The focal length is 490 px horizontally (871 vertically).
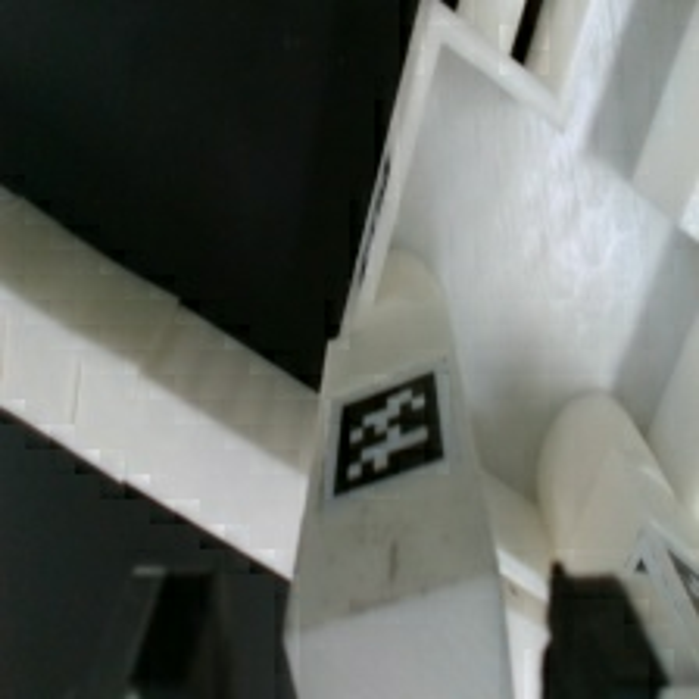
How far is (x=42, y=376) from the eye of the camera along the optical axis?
0.419 ft

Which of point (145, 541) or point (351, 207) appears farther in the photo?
point (145, 541)

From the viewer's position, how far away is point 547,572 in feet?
0.469

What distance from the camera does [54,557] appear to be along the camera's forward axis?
17.8 centimetres

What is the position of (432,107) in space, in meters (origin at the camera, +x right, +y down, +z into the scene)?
(0.022, -0.037, 0.138)

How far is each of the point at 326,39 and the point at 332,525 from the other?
85mm

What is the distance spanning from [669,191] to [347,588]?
0.105 metres

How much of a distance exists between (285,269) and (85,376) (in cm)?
5.7

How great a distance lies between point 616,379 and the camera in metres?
0.154

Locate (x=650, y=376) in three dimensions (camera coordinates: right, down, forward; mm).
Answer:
(92, 6, 153)

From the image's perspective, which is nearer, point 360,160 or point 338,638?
point 338,638

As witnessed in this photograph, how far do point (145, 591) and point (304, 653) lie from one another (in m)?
0.026

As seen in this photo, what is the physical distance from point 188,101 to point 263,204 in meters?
0.026

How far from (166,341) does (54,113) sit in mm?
50

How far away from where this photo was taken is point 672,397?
15.1 cm

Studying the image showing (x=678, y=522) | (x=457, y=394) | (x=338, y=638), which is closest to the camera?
(x=338, y=638)

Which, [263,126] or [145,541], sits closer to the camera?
[263,126]

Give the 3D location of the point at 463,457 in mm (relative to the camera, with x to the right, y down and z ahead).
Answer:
(18, 11, 83)

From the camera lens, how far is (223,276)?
0.153m

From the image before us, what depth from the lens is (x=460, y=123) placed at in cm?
13.8

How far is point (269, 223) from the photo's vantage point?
0.149 m

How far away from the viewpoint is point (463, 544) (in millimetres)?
71

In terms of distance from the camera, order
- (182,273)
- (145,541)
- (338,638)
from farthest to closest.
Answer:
(145,541) → (182,273) → (338,638)
